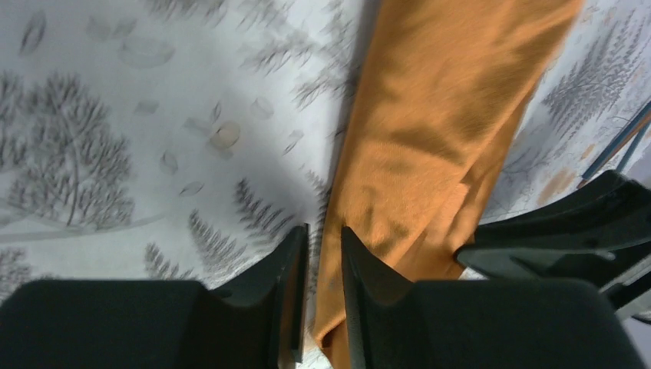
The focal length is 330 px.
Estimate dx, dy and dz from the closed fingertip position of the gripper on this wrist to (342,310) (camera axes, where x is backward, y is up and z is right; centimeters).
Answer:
(-2.9, -4.7, 1.0)

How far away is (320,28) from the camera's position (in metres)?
0.102

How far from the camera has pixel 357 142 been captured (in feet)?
0.437

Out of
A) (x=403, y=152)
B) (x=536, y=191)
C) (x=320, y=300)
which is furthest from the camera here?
(x=536, y=191)

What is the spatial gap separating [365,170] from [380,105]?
0.093 ft

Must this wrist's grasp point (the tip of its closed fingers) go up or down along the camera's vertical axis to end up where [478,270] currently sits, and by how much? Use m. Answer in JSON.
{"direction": "down", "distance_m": 0.041}

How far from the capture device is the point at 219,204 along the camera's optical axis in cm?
11.7

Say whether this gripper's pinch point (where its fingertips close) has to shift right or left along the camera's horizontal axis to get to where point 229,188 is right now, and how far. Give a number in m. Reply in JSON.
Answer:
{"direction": "left", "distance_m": 0.032}

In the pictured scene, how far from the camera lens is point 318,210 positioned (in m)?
0.150

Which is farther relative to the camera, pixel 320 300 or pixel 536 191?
pixel 536 191

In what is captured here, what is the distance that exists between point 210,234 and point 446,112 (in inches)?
4.38

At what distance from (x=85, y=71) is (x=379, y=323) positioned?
84mm

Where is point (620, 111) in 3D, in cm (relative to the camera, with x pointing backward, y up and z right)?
(-33.5, 7.8, 30.1)

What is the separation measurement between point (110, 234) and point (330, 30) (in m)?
0.093

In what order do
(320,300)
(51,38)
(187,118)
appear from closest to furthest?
1. (51,38)
2. (187,118)
3. (320,300)

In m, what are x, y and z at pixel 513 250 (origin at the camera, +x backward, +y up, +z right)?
(-0.220, -0.042, 0.125)

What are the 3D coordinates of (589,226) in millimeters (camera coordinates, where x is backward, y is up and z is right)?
(-216, -25, 174)

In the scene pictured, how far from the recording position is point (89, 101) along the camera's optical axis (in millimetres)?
79

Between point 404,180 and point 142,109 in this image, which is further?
point 404,180

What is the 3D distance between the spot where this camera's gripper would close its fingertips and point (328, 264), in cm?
2.7

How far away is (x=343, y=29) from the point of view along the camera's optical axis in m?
0.107

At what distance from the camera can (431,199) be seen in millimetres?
166

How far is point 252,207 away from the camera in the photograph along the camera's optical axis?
0.415ft

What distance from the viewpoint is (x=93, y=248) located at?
99mm

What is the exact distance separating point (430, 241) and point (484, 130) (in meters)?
0.080

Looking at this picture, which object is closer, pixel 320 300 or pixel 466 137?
pixel 466 137
